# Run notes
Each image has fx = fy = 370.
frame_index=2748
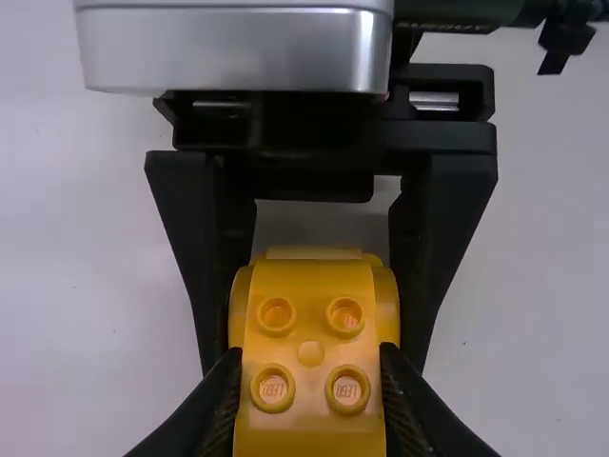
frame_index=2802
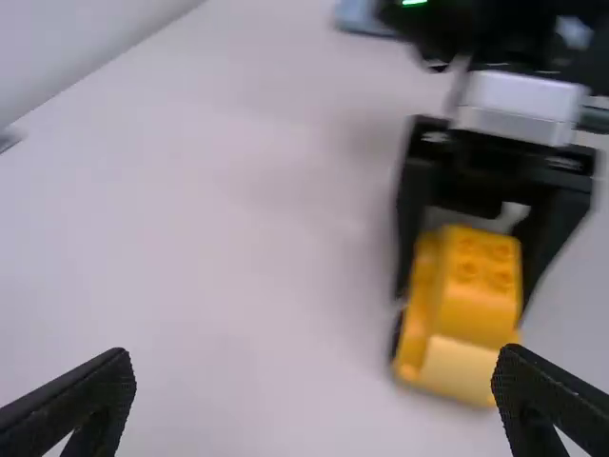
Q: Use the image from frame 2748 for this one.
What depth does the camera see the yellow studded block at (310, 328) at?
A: ~9.2 centimetres
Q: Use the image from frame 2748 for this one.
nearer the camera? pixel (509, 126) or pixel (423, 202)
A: Pixel (423, 202)
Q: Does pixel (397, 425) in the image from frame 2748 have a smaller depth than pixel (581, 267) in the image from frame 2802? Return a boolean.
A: True
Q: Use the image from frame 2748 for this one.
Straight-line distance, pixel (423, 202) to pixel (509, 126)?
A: ~14.2 centimetres
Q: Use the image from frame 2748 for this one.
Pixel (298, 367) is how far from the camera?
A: ~8.7 centimetres
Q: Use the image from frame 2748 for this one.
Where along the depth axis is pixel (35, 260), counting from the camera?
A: ~16.4 centimetres
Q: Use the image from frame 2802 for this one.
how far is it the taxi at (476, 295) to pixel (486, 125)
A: ~7.6 centimetres
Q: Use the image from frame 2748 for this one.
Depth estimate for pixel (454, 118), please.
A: ~10.6 centimetres
